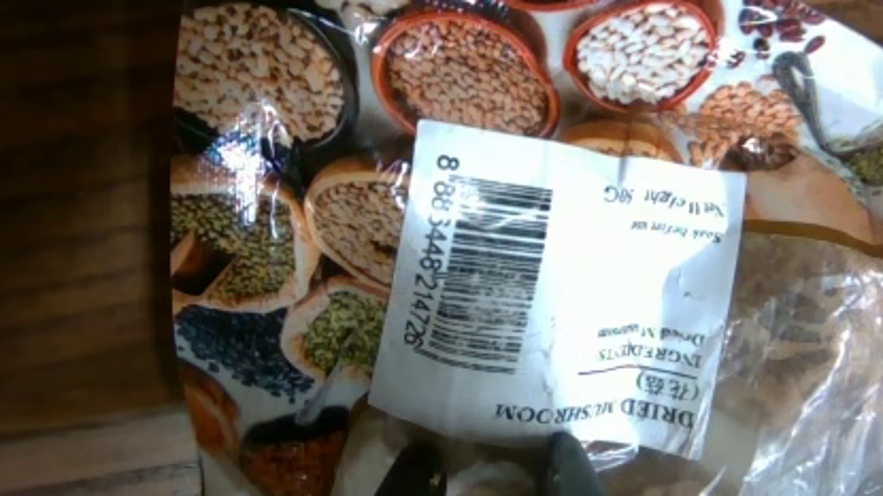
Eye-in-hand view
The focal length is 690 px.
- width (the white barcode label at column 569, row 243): 44 mm
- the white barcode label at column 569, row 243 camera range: 86 mm
